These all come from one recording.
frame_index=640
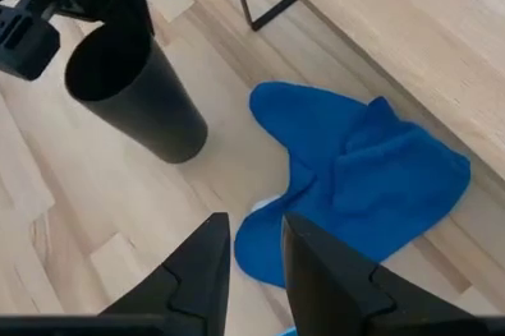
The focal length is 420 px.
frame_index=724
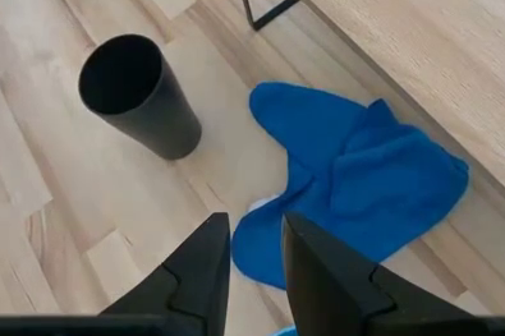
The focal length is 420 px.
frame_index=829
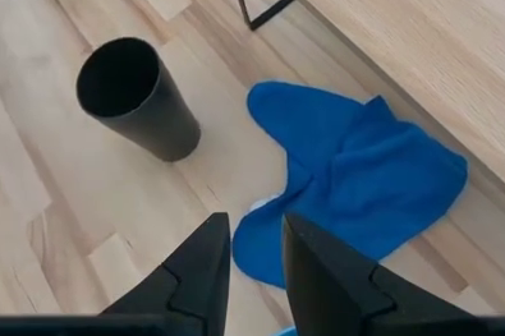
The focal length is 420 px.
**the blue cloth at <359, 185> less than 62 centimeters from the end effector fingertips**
yes

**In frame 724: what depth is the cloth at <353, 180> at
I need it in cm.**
37.1 centimeters

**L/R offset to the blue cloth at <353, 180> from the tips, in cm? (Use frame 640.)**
right: 10.6 centimeters

